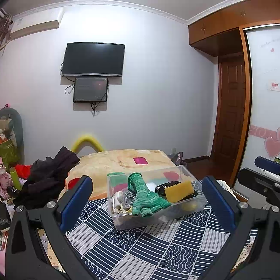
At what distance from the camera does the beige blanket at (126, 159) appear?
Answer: 89.4 cm
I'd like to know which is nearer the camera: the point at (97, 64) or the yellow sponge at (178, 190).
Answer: The yellow sponge at (178, 190)
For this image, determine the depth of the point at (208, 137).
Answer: 226.7 cm
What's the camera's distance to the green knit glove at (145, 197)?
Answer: 25.9 cm
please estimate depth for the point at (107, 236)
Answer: 25.3 cm
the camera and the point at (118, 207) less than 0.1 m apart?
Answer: Nope
